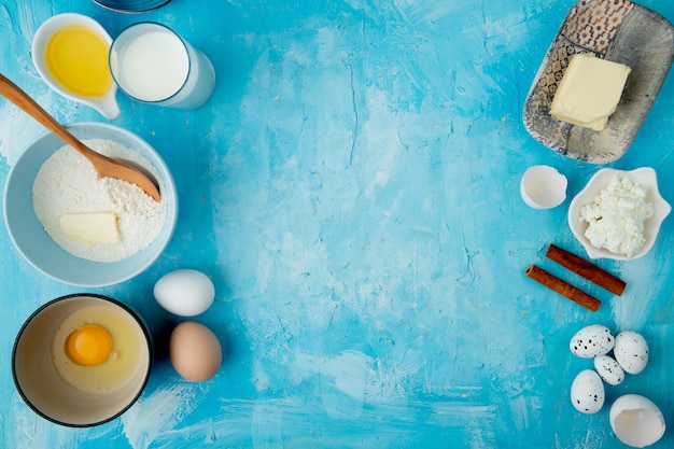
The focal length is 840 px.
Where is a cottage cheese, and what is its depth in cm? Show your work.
Position in the image: (618, 216)
Endpoints: (608, 250), (629, 178)
Span in pixels = sqrt((629 - 608)**2 + (250 - 178)**2) = 75 px
True span ~ 6.7 cm
Depth = focal length * true span / span in pixels = 840 * 6.7 / 75 = 75.0 cm
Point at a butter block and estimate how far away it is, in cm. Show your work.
Position in the image: (589, 92)
Endpoints: (564, 121), (614, 62)
Span in pixels = sqrt((614 - 564)**2 + (121 - 62)**2) = 77 px
True span ~ 6.9 cm
Depth = focal length * true span / span in pixels = 840 * 6.9 / 77 = 75.3 cm
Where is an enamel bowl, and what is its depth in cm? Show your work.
Position in the image: (75, 380)
Endpoints: (13, 377), (151, 345)
Span in pixels = sqrt((151 - 13)**2 + (377 - 345)**2) = 142 px
True span ~ 13.2 cm
Depth = focal length * true span / span in pixels = 840 * 13.2 / 142 = 78.1 cm
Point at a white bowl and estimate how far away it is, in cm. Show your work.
Position in the image: (600, 185)
Endpoints: (571, 228), (659, 195)
Span in pixels = sqrt((659 - 571)**2 + (228 - 195)**2) = 94 px
True span ~ 8.6 cm
Depth = focal length * true span / span in pixels = 840 * 8.6 / 94 = 76.9 cm
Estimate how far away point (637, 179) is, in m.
0.769
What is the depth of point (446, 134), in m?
0.797
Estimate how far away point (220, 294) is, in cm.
80.2
